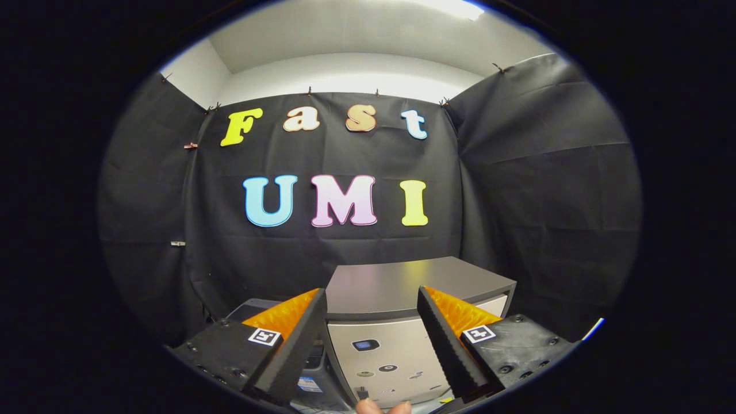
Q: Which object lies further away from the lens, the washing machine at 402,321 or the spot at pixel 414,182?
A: spot at pixel 414,182
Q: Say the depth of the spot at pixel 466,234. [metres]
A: 0.982
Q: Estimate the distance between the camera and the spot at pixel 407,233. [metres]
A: 1.035
